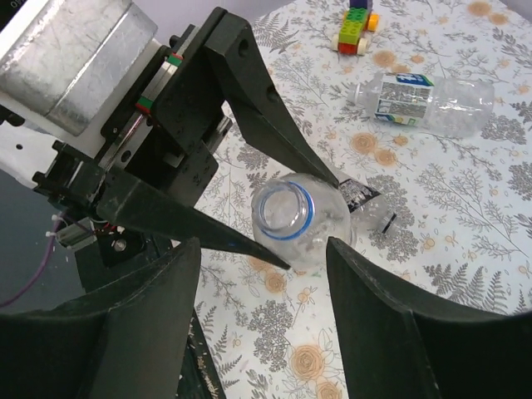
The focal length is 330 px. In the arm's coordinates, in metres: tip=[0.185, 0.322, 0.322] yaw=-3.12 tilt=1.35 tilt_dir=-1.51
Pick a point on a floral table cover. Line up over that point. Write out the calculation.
Floral table cover: pixel (459, 194)
Spot straight below the gripper: (305, 325)
Gap right in the picture ~ 0.224 m
Gap up in the picture ~ 0.166 m
Picture right, in the arm's axes = (cos(yaw), sin(yaw)) = (cos(-3.12), sin(-3.12)) = (-1.000, -0.022)
Picture up, in the arm's axes = (-sin(yaw), cos(yaw)) = (0.022, -1.000)
Move = gap right * picture right + gap up * picture up = 0.224 * (-1.000, -0.022) + 0.166 * (0.022, -1.000) = (-0.220, -0.171) m
Target = tip + move = (0.185, 0.322) + (-0.220, -0.171) = (-0.035, 0.151) m
Length of the move = sqrt((-0.220)**2 + (-0.171)**2) = 0.279 m
Lined up before the move (within 0.02 m)? 0.279 >= 0.02, so no
